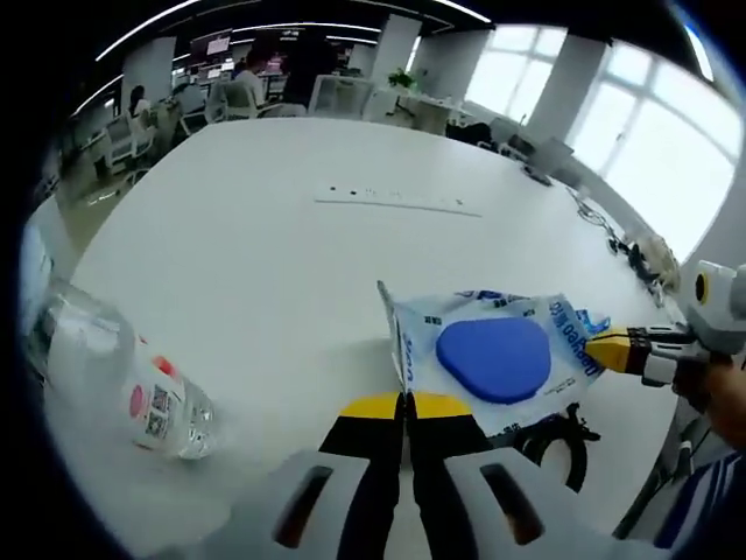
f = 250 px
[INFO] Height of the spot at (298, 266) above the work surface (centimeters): 0.0
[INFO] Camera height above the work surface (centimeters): 19.0
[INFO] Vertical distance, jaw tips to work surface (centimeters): 6.6
